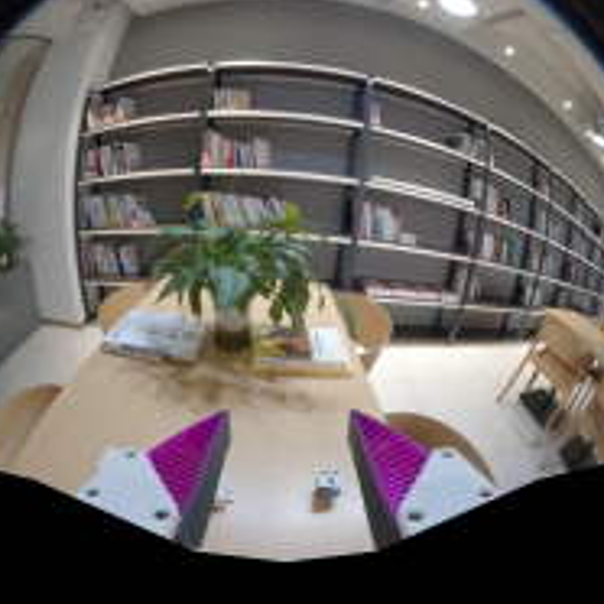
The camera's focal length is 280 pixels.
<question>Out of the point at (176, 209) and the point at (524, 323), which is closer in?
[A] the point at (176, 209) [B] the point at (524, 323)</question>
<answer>[A]</answer>
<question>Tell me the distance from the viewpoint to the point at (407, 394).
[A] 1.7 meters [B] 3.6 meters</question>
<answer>[A]</answer>
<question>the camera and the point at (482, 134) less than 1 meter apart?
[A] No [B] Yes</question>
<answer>[A]</answer>
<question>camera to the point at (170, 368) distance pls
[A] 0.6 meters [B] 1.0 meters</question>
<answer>[A]</answer>
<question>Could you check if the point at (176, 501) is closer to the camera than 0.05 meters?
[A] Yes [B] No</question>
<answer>[B]</answer>
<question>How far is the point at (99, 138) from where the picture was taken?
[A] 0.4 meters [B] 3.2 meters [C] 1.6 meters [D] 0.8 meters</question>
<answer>[C]</answer>
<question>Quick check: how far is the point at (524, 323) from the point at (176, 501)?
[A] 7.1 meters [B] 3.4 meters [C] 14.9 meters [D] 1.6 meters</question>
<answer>[B]</answer>
